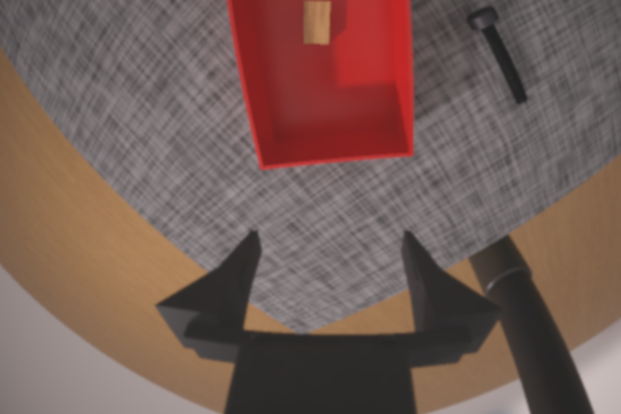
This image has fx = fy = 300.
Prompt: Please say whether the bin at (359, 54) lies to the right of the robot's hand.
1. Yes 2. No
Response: 1. Yes

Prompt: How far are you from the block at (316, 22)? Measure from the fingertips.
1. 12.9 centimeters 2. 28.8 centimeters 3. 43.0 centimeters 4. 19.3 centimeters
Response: 4. 19.3 centimeters

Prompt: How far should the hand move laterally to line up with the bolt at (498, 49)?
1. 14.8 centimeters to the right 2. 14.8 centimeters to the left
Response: 1. 14.8 centimeters to the right

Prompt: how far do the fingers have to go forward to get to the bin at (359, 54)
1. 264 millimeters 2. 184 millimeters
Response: 2. 184 millimeters

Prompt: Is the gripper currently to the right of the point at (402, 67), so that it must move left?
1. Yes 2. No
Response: 2. No

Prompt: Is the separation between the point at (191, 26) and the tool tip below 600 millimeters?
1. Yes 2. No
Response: 1. Yes

